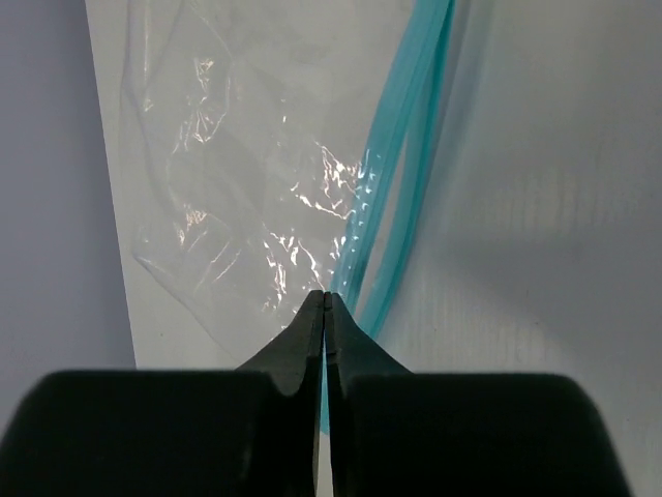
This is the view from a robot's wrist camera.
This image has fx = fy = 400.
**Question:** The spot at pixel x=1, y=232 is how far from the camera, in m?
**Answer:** 0.418 metres

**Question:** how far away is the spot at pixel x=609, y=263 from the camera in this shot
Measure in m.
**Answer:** 0.125 metres

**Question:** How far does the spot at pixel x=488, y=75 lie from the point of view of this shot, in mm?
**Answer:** 141 millimetres

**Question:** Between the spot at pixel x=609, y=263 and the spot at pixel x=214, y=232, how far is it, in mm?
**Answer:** 245 millimetres

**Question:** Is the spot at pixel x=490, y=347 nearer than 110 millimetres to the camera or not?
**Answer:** no

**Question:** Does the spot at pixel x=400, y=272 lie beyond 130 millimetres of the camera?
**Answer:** yes

